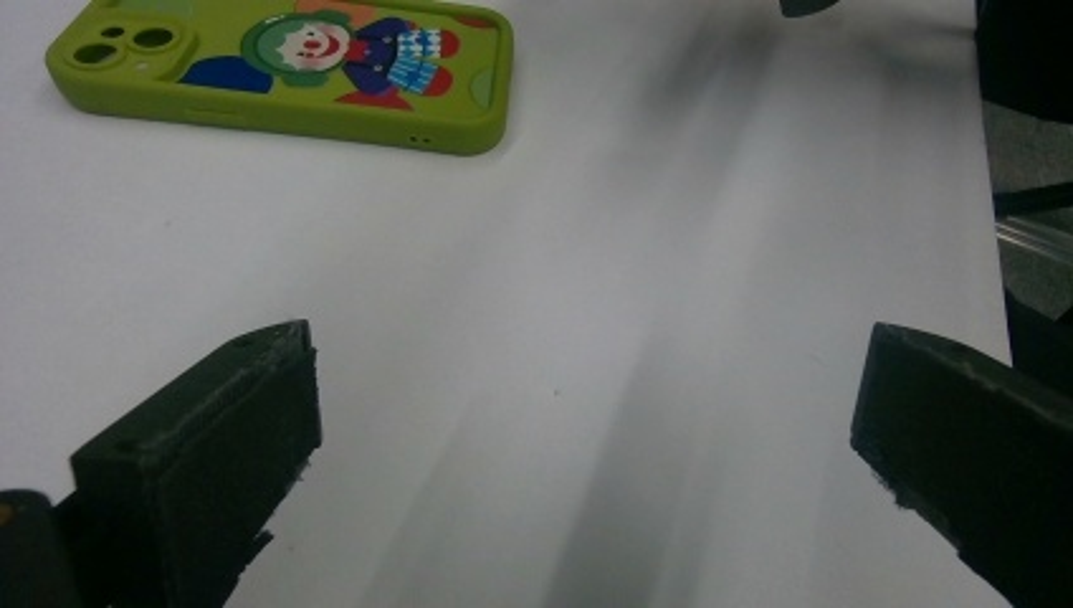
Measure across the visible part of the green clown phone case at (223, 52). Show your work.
Physical size ≈ 14.8 cm
Edges: (62, 34), (507, 84)
Apparent size = √((507 - 62)² + (84 - 34)²) = 448 px
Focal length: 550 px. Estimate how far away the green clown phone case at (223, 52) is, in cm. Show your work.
Depth = focal length × physical size / apparent size = 550 × 14.8 / 448 = 18.2 cm
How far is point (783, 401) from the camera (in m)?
0.154
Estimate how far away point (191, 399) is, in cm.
6.5
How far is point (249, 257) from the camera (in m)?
0.157
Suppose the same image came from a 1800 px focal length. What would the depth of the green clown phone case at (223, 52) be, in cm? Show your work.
Depth = focal length × physical size / apparent size = 1800 × 14.8 / 448 = 59.5 cm
